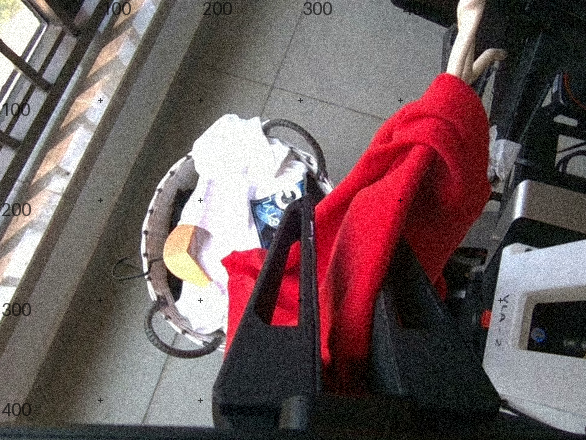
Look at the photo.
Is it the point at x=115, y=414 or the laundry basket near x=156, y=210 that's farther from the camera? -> Looks like the point at x=115, y=414.
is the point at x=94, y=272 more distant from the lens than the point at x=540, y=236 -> yes
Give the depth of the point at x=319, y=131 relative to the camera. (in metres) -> Depth: 1.132 m.
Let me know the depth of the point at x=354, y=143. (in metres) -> It's about 1.120 m away.
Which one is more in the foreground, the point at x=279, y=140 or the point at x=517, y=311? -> The point at x=517, y=311 is in front.
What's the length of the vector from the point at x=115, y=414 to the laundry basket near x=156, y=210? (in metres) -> Straight line: 0.569 m.
